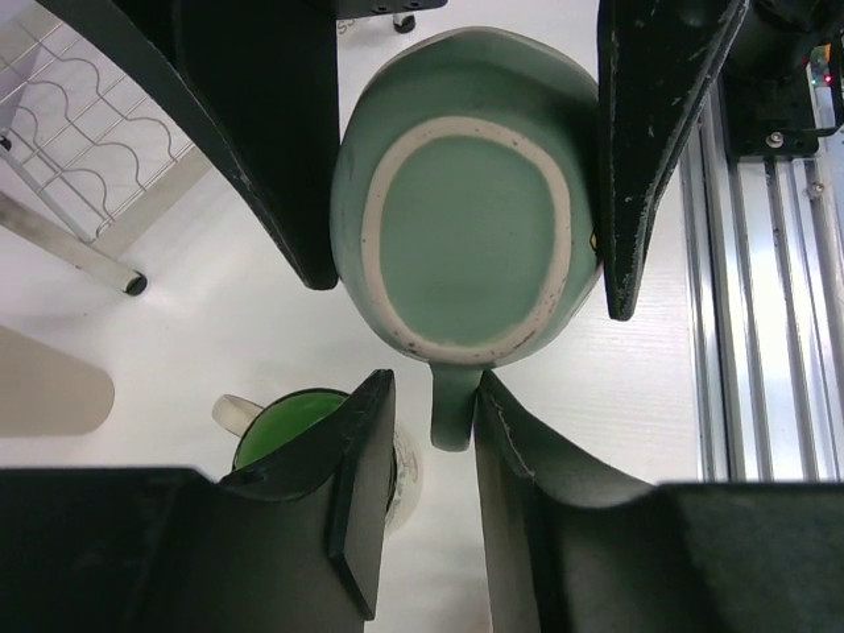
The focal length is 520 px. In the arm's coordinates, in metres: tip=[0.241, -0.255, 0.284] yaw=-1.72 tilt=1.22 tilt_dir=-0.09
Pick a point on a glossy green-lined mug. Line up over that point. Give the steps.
Glossy green-lined mug: pixel (464, 197)
Where the gripper would land: (432, 383)
Offset right in the image ≈ 0.017 m
Offset up in the image ≈ 0.023 m
Image right, in the arm's axes = (cos(yaw), sin(yaw)) = (cos(-1.72), sin(-1.72)) = (-0.149, -0.989)
Image up, in the arm's axes = (-sin(yaw), cos(yaw)) = (0.989, -0.149)
Move = offset right * image right + offset up * image up = 0.017 * (-0.149, -0.989) + 0.023 * (0.989, -0.149) = (0.020, -0.020) m
New position = tip + move = (0.241, -0.255) + (0.020, -0.020) = (0.261, -0.275) m
Distance to move = sqrt(0.020^2 + (-0.020)^2) = 0.028 m
Lined up already (within 0.02 m)? 0.028 >= 0.02, so no
